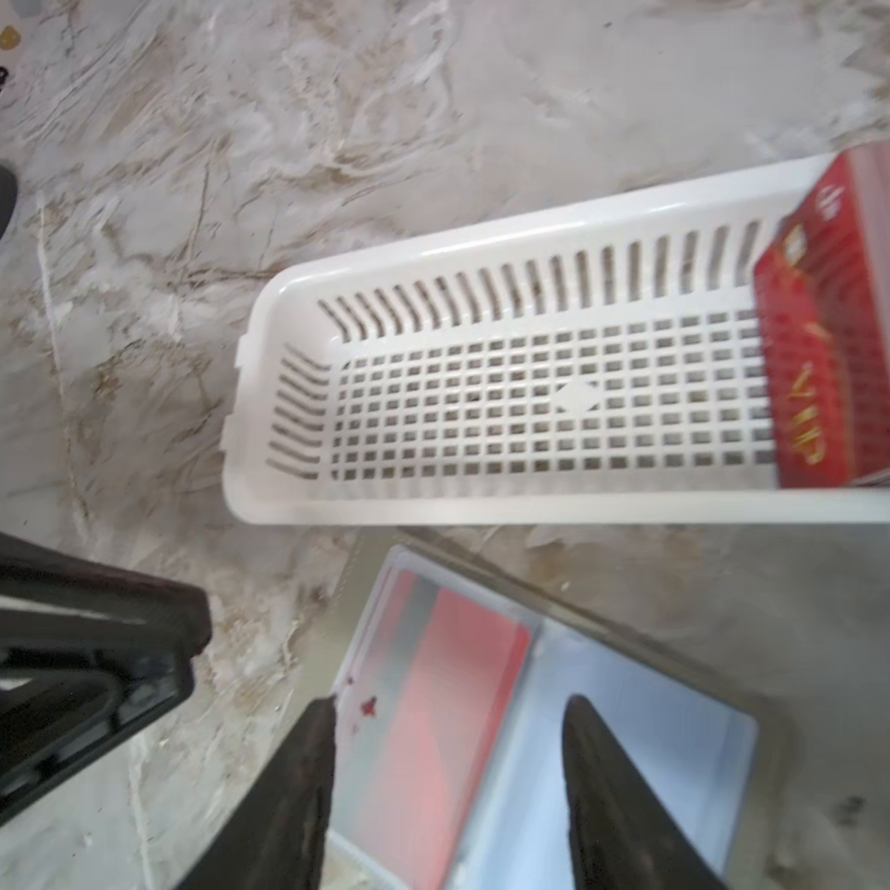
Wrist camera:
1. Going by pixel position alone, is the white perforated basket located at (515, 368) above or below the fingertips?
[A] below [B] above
[B] above
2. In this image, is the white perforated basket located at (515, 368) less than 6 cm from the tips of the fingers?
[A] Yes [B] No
[B] No
